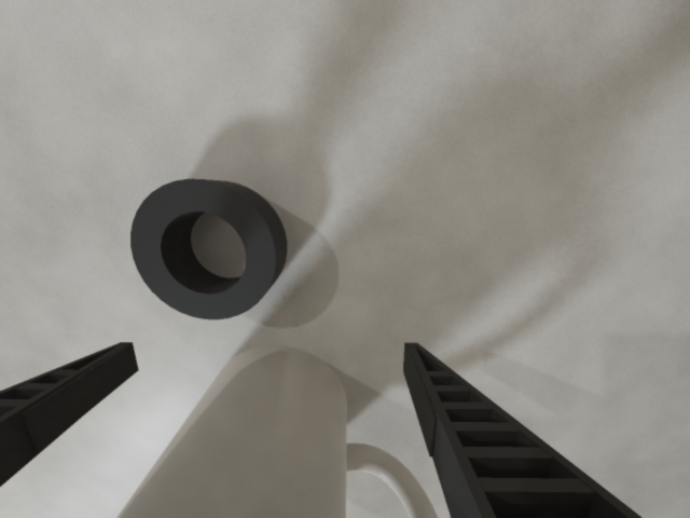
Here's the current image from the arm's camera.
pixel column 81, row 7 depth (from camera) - 9.3 cm
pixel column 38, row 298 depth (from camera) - 12.3 cm
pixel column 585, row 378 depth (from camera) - 13.0 cm
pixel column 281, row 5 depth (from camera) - 9.2 cm
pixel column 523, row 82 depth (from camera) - 9.7 cm
